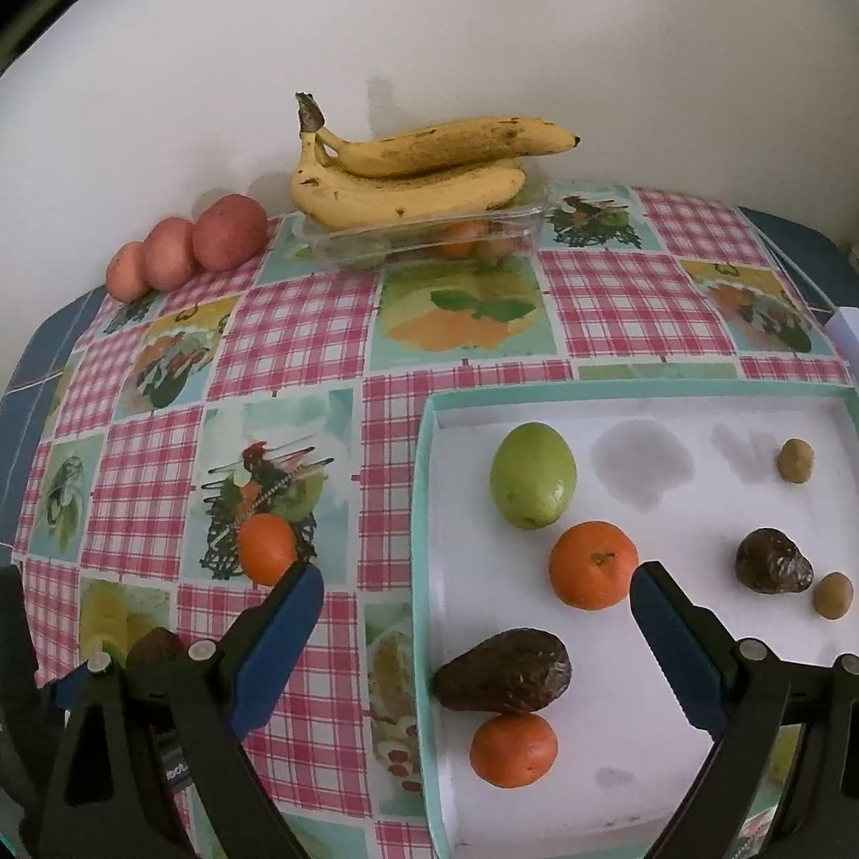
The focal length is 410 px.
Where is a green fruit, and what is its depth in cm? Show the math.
Location: (532, 472)
Endpoints: (520, 425), (545, 525)
Size in pixels = √((545 − 520)² + (525 − 425)²) = 103 px
Physical size ≈ 4.6 cm
Distance = focal length × physical size ÷ size in pixels = 410 × 4.6 ÷ 103 = 18.3 cm
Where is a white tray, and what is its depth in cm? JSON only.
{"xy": [632, 756], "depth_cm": 14.0}
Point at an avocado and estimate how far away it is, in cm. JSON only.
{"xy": [521, 669], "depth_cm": 13.8}
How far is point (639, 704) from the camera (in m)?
0.151
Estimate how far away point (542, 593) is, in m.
0.178
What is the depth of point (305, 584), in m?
0.097
